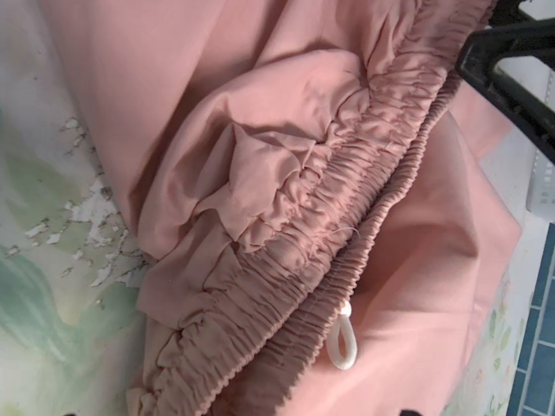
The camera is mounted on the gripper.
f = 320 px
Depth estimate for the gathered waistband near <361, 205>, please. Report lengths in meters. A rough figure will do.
0.15 meters

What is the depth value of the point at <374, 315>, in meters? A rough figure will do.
0.17 meters

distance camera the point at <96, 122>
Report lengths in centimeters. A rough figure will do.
13 centimeters

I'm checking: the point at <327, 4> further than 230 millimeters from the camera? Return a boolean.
False

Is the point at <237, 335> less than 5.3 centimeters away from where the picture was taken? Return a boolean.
False

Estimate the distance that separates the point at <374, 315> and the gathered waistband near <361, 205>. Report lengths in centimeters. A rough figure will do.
6 centimeters

